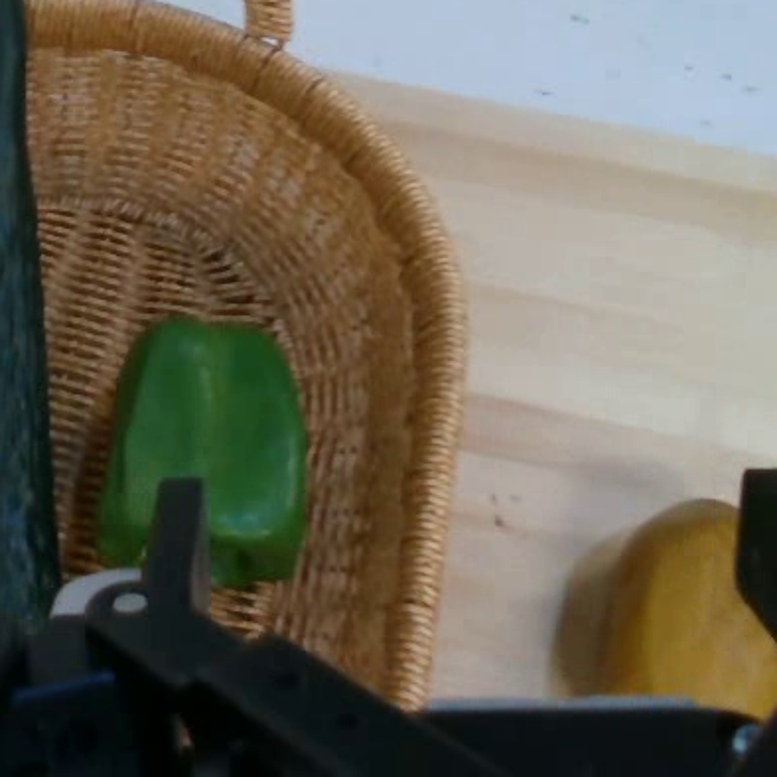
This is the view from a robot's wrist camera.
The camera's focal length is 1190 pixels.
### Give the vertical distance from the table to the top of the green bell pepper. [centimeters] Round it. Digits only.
7

